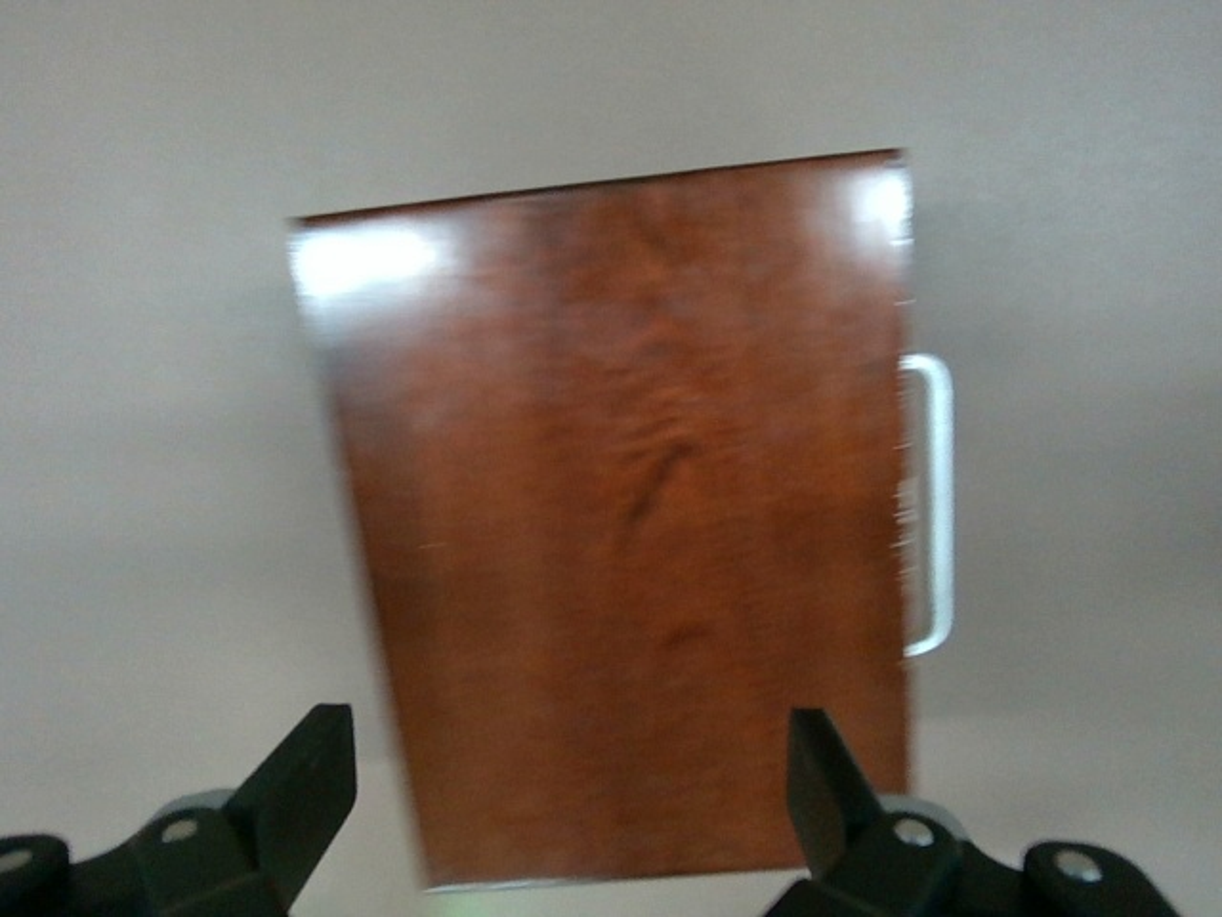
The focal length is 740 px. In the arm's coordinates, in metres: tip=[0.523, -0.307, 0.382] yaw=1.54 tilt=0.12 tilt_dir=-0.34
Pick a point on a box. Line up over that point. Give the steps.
Box: at (631, 516)
Going straight down, the gripper lands at: (608, 524)
Offset right in the picture ≈ 0.011 m
Offset up in the picture ≈ 0.003 m
Picture right, in the arm's axes = (cos(yaw), sin(yaw)) = (cos(1.54), sin(1.54)) = (0.031, 1.000)
Picture up, in the arm's axes = (-sin(yaw), cos(yaw)) = (-1.000, 0.031)
Move = offset right · picture right + offset up · picture up = 0.011 · (0.031, 1.000) + 0.003 · (-1.000, 0.031) = (-0.003, 0.011) m
Target = tip + move = (0.523, -0.307) + (-0.003, 0.011) = (0.520, -0.296) m
Distance to move = √((-0.003)² + 0.011²) = 0.011 m
Lined up to begin with (within 0.02 m)? 0.011 < 0.02, so yes
